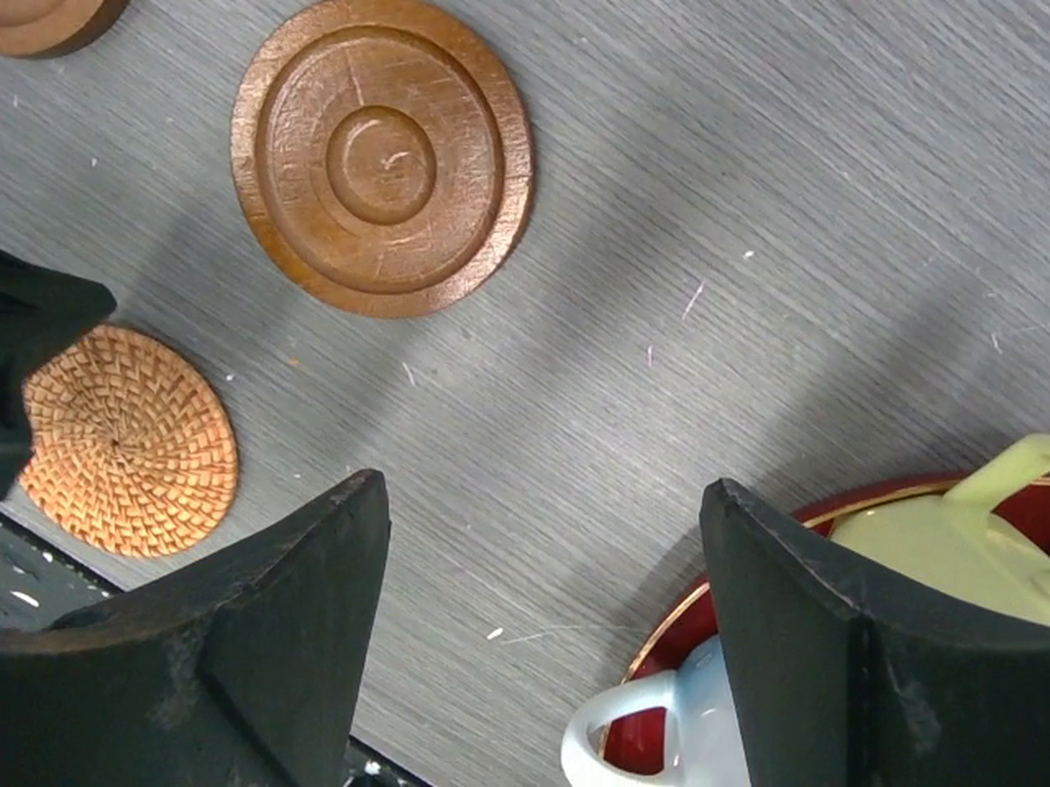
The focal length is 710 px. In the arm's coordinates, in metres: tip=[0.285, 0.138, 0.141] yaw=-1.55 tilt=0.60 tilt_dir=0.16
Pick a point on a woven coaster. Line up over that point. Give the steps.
Woven coaster: at (128, 476)
Spot straight below the gripper: (578, 357)
Error right in the picture ≈ -0.196 m
Error up in the picture ≈ -0.057 m
Picture right, in the arm's axes = (cos(yaw), sin(yaw)) = (cos(-1.55), sin(-1.55)) = (0.021, -1.000)
Picture up, in the arm's axes = (-sin(yaw), cos(yaw)) = (1.000, 0.021)
Move = error right × picture right + error up × picture up = -0.196 × (0.021, -1.000) + (-0.057) × (1.000, 0.021) = (-0.061, 0.195) m
Goal = tip + move = (0.285, 0.138) + (-0.061, 0.195) = (0.224, 0.333) m
Distance to move = √((-0.061)² + 0.195²) = 0.204 m
Already lined up (within 0.02 m)? 0.204 ≥ 0.02, so no
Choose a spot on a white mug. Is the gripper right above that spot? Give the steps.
White mug: at (703, 753)
Spot straight below the gripper: (578, 357)
Error right in the picture ≈ 0.047 m
Error up in the picture ≈ -0.125 m
Picture right, in the arm's axes = (cos(yaw), sin(yaw)) = (cos(-1.55), sin(-1.55)) = (0.021, -1.000)
Picture up, in the arm's axes = (-sin(yaw), cos(yaw)) = (1.000, 0.021)
Move = error right × picture right + error up × picture up = 0.047 × (0.021, -1.000) + (-0.125) × (1.000, 0.021) = (-0.124, -0.050) m
Goal = tip + move = (0.285, 0.138) + (-0.124, -0.050) = (0.161, 0.088) m
Distance to move = √((-0.124)² + (-0.050)²) = 0.134 m
Lined up (within 0.02 m)? 0.134 ≥ 0.02, so no
